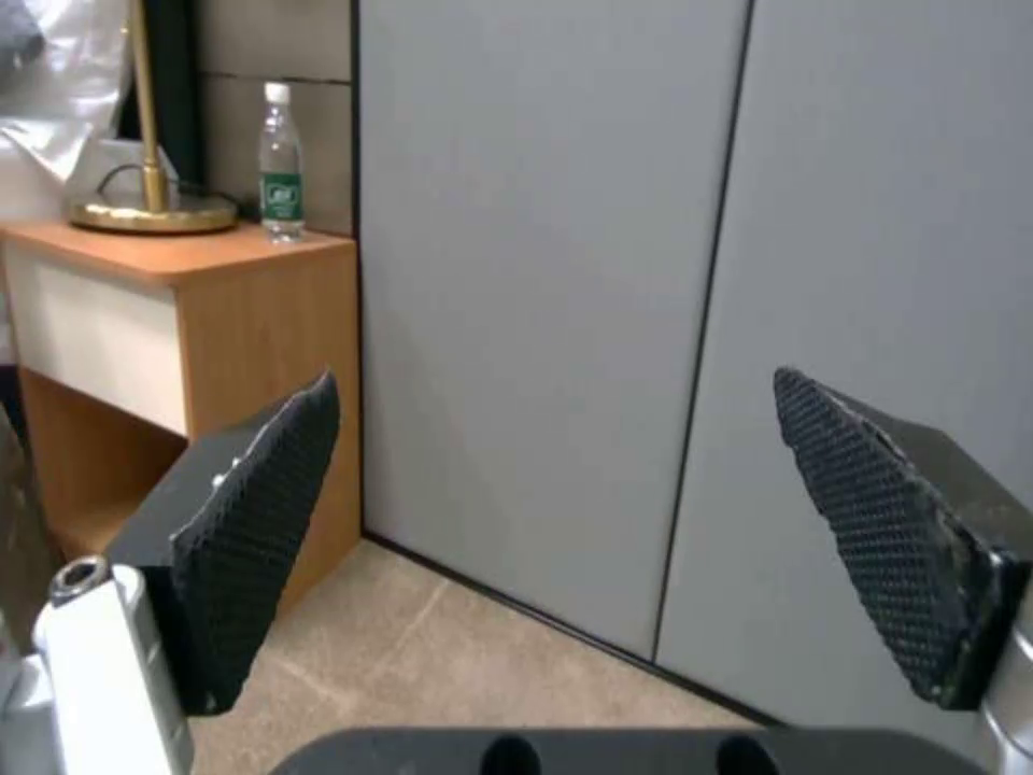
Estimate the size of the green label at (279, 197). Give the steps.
Physical span ≈ 5.5 cm
Edge pixels: (262, 197), (301, 197)
Apparent span = 301 − 262 = 39 px
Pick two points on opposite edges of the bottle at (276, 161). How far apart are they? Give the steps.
Physical span ≈ 5.7 cm
Edge pixels: (259, 162), (301, 161)
Apparent span = √((301 − 259)² + (162 − 161)²) = 42 px
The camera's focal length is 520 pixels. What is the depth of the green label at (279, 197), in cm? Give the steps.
Depth = focal length × physical span / apparent span = 520 × 5.5 / 39 = 73.3 cm
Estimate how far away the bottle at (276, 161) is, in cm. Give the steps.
Depth = focal length × physical span / apparent span = 520 × 5.7 / 42 = 70.6 cm
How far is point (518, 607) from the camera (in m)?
0.867
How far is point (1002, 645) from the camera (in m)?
0.070
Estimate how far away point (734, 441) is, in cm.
67.3
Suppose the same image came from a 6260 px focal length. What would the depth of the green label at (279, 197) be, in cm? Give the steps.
Depth = focal length × physical span / apparent span = 6260 × 5.5 / 39 = 882.8 cm
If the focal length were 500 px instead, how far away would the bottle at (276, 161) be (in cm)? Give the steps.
Depth = focal length × physical span / apparent span = 500 × 5.7 / 42 = 67.9 cm
